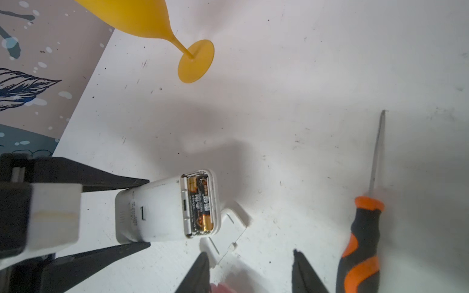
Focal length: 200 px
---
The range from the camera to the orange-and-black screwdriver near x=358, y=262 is 0.132 m.
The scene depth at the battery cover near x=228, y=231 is 0.214 m.
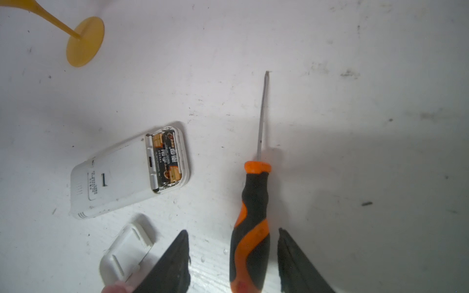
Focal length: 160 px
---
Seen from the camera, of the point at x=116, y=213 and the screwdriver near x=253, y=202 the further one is the point at x=116, y=213.
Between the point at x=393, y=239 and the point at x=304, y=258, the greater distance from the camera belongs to the point at x=393, y=239.
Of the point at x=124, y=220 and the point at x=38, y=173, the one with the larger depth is the point at x=38, y=173.
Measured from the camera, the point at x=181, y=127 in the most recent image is 0.159 m away.
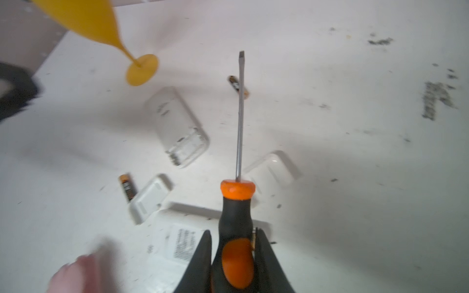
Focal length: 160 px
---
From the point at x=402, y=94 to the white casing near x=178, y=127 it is 0.274 m.
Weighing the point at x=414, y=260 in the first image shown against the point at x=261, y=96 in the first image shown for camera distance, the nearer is the point at x=414, y=260 in the first image shown.
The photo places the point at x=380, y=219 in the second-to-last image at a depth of 0.101 m.
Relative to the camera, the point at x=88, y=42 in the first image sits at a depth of 0.594 m.
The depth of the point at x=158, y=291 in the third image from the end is 0.243 m.
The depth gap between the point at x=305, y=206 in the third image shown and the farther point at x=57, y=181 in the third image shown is 0.108 m.
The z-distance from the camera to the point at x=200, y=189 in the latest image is 0.206 m.
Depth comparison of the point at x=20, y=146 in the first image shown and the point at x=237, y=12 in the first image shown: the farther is the point at x=20, y=146 in the first image shown.
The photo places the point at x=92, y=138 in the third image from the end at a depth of 0.450 m.
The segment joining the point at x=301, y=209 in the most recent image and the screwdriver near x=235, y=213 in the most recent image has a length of 0.115 m.
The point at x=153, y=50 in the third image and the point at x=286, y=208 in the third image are 0.374 m apart.
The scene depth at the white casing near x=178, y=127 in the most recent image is 0.231 m.
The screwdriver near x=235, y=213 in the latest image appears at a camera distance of 0.084 m.
